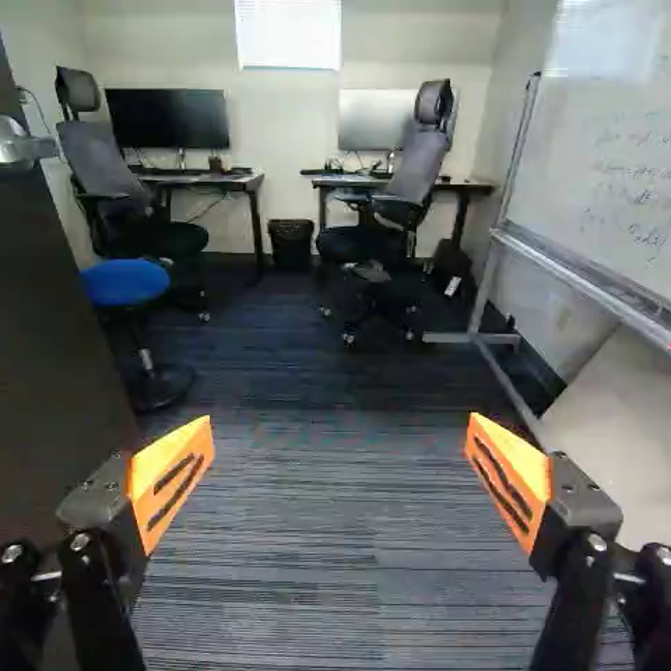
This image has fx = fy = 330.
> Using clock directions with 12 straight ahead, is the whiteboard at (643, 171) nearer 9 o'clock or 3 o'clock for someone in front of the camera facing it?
9 o'clock
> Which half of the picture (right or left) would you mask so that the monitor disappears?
Left
